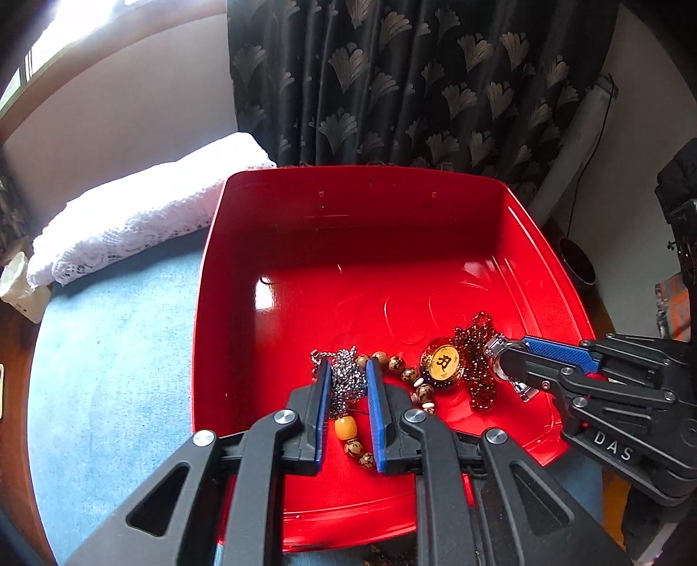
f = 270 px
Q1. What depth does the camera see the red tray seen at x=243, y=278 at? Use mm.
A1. Approx. 195 millimeters.

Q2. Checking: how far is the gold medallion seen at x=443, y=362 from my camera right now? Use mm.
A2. Approx. 174 millimeters.

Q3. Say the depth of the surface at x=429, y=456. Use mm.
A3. Approx. 58 millimeters.

